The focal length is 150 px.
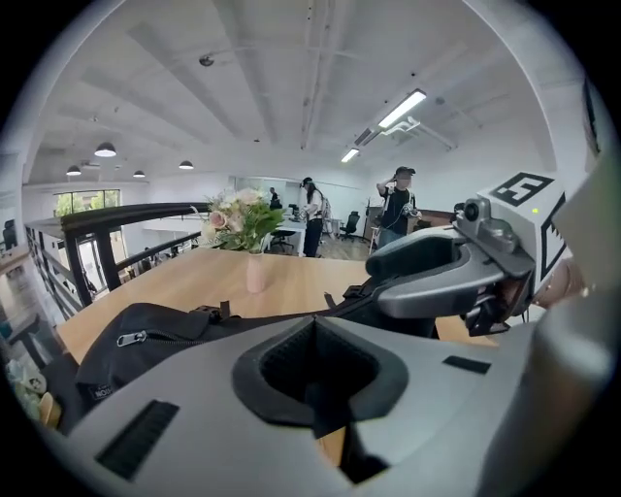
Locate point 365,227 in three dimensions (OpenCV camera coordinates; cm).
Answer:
(201.4, -71.0, 522.7)

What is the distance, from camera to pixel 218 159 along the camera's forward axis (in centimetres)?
460.8

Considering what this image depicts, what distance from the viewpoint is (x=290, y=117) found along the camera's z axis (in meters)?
3.222

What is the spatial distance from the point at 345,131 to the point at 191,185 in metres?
5.680

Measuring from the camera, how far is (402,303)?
0.286 feet

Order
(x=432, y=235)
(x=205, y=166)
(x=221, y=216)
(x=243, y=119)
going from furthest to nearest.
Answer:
1. (x=205, y=166)
2. (x=243, y=119)
3. (x=221, y=216)
4. (x=432, y=235)

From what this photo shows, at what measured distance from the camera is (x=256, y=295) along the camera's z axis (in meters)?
0.423

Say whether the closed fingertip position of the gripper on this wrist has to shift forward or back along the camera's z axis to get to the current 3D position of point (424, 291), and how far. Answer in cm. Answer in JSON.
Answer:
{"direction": "back", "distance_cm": 3.0}

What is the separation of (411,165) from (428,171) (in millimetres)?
642

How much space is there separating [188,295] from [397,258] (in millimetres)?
519

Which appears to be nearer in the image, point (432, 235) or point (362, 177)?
point (432, 235)

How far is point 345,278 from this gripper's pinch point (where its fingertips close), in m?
0.533

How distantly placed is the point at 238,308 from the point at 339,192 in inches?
213.70

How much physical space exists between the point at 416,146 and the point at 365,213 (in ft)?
9.259

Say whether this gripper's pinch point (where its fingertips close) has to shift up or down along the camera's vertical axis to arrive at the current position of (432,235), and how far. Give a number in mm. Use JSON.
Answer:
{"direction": "up", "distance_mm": 65}

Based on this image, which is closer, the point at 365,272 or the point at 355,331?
the point at 355,331

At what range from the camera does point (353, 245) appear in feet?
15.234

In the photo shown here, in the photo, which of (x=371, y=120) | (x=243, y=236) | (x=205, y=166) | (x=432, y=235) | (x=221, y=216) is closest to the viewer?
(x=432, y=235)

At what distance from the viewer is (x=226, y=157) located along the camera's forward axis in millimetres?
4724

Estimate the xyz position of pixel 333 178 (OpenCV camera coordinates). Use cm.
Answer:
(82.1, -254.1, 509.2)

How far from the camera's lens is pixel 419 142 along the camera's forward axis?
2694 millimetres

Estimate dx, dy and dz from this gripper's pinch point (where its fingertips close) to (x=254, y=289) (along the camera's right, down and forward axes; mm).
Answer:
(-183, 81, 319)

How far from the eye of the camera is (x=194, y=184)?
4.432m

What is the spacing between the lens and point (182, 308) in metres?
0.298

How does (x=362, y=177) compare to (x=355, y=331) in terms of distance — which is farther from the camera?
(x=362, y=177)

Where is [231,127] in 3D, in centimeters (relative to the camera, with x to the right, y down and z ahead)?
(-260.4, -390.1, 364.8)

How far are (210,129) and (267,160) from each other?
2.345 meters
